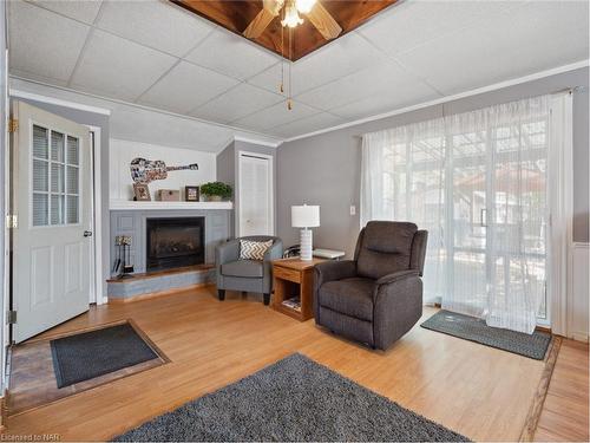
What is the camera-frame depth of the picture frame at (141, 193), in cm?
399.6
